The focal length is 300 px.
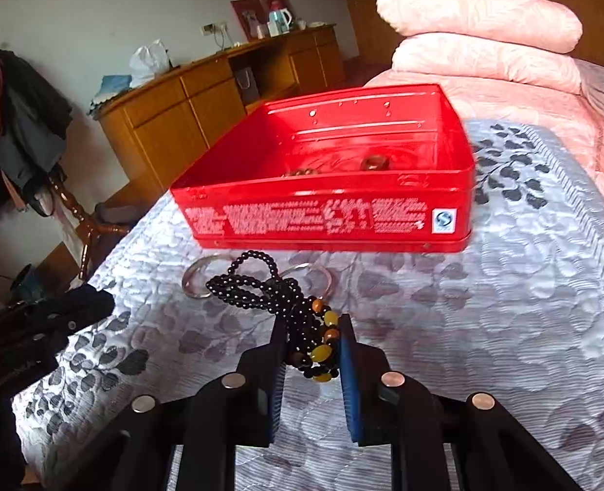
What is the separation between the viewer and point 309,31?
2.122 meters

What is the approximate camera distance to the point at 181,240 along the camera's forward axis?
12.17 inches

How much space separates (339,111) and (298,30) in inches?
89.37

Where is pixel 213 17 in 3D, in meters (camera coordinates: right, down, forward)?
(-0.737, -1.857, 1.844)

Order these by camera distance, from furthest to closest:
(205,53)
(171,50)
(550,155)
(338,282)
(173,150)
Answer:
(205,53) → (171,50) → (173,150) → (550,155) → (338,282)

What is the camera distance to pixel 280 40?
190.2 cm

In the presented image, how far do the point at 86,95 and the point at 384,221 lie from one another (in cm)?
203.4

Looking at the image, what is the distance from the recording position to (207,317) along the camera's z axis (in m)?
0.216

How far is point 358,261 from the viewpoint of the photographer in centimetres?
22.0

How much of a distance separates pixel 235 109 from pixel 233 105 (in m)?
0.032

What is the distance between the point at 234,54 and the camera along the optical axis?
1632mm

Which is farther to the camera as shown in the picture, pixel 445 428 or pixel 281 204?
pixel 281 204

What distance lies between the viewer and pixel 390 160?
0.321 metres

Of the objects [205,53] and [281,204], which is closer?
[281,204]

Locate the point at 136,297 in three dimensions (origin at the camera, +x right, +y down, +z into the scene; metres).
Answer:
(-0.160, 0.049, 0.254)

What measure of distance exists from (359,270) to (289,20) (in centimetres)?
255.1

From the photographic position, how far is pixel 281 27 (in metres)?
1.925

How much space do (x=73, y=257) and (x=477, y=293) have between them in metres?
1.942

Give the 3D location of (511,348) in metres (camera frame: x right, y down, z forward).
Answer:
(0.119, 0.059, 0.133)

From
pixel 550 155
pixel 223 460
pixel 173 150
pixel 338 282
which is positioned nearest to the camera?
pixel 223 460

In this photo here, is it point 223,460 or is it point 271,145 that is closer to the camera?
point 223,460

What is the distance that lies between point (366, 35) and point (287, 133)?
157.30 inches

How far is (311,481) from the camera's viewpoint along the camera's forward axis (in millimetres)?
114
